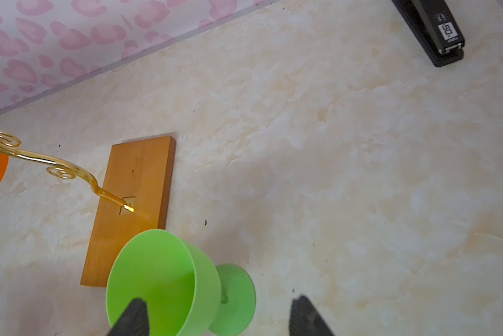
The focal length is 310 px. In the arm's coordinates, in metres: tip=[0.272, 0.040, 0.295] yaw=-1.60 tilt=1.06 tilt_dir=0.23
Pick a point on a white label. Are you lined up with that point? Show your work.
White label: pixel (448, 30)
Spot straight below the gripper: (326, 327)
Offset right in the image ≈ 0.200 m
Offset up in the image ≈ 0.285 m
Image right, in the arm's axes = (cos(yaw), sin(yaw)) = (cos(-1.60), sin(-1.60)) = (-0.029, -1.000)
Image up, in the arm's axes = (-sin(yaw), cos(yaw)) = (1.000, -0.029)
Move = offset right × image right + offset up × image up = 0.200 × (-0.029, -1.000) + 0.285 × (1.000, -0.029) = (0.279, -0.208) m
Goal = tip + move = (0.272, 0.040) + (0.279, -0.208) = (0.551, -0.168) m
Length of the move = √(0.279² + (-0.208)²) = 0.348 m
Lined up (within 0.02 m)? 0.348 ≥ 0.02, so no
